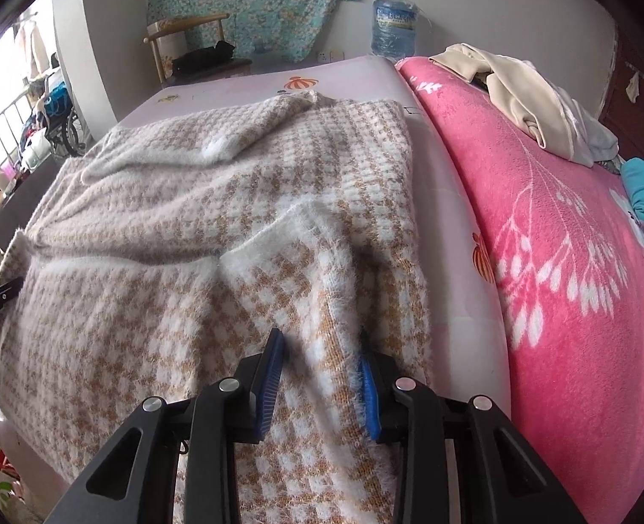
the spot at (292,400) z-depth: 10.3 centimeters
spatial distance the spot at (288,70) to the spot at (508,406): 180.5 centimeters
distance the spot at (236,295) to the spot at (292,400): 6.0 centimeters
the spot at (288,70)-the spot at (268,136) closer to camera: the spot at (268,136)
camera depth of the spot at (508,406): 10.0 centimeters
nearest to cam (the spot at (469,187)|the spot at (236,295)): the spot at (236,295)
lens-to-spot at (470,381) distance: 10.7 centimeters
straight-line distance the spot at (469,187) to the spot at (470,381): 17.1 centimeters
